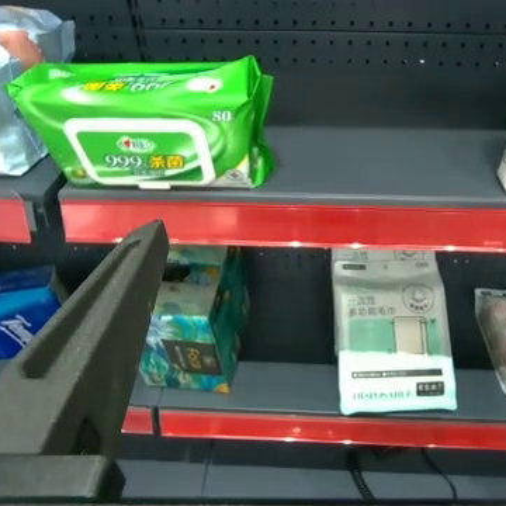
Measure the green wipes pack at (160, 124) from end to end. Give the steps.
Real size ≈ 18.4 cm
Endpoints: (33, 129), (263, 121)
Size in pixels = √((263 − 33)² + (129 − 121)²) = 230 px
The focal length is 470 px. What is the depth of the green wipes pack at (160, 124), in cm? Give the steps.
Depth = focal length × real size / size in pixels = 470 × 18.4 / 230 = 37.6 cm
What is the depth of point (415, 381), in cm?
68.0
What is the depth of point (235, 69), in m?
0.371
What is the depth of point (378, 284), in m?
0.724
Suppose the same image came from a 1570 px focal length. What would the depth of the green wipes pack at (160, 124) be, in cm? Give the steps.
Depth = focal length × real size / size in pixels = 1570 × 18.4 / 230 = 125.6 cm
